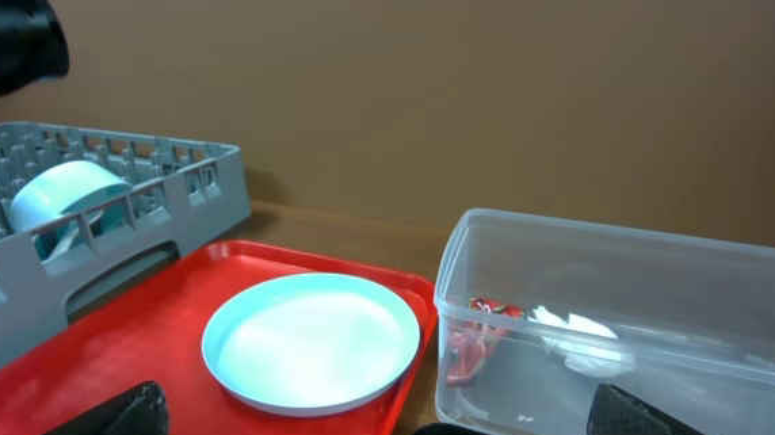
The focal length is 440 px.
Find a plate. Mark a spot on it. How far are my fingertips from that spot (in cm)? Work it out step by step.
Where the fingertips would meet: pixel (377, 404), depth ≈ 9.5 cm
Plate: pixel (310, 339), depth ≈ 39.6 cm
Forward = object depth − fingertip depth = 39.6 − 9.5 = 30.1 cm
Right of the fingertips ≈ -6.0 cm
Down from the fingertips ≈ 5.2 cm
Distance = √(forward² + right² + down²) = √(30.1² + (-6.0)² + 5.2²) = 31.1 cm
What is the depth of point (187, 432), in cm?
30.4
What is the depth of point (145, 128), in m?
0.734
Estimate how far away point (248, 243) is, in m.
0.538
